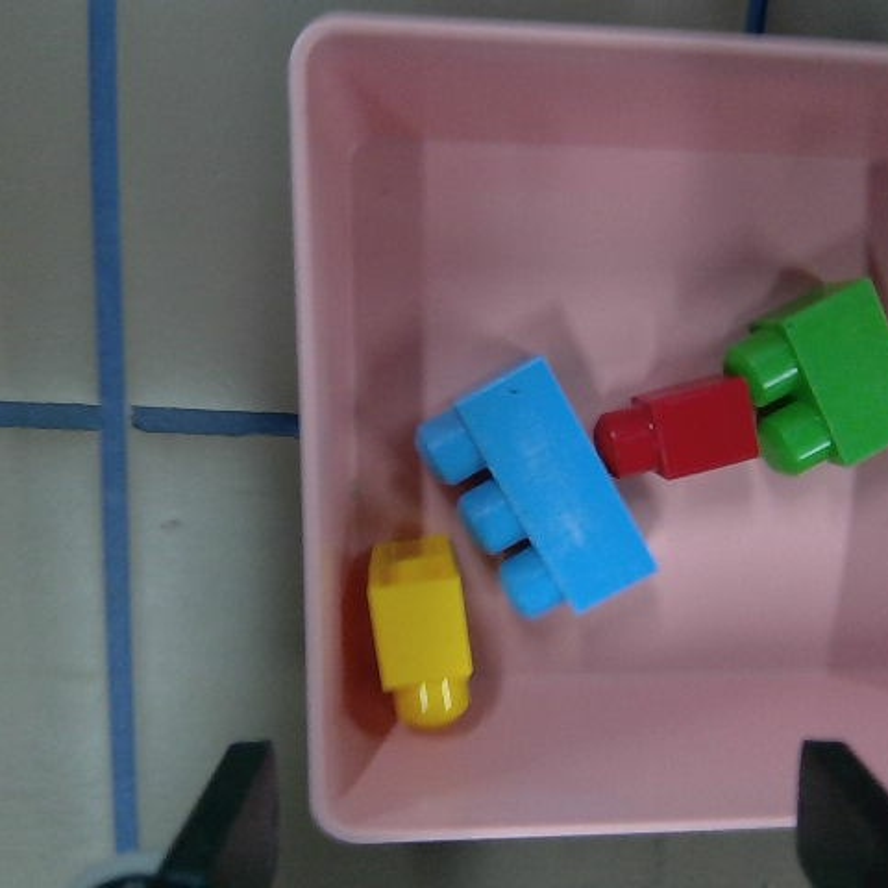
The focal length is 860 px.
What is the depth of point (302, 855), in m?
0.372
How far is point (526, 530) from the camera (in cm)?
32.1
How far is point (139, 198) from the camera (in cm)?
32.3
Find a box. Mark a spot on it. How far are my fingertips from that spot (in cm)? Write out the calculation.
Where the fingertips would meet: pixel (543, 755), depth ≈ 16.0 cm
Box: pixel (620, 787), depth ≈ 29.0 cm
Forward = object depth − fingertip depth = 29.0 − 16.0 = 13.0 cm
Right of the fingertips ≈ 3.6 cm
Down from the fingertips ≈ 5.7 cm
Straight-line distance = √(forward² + right² + down²) = √(13.0² + 3.6² + 5.7²) = 14.6 cm
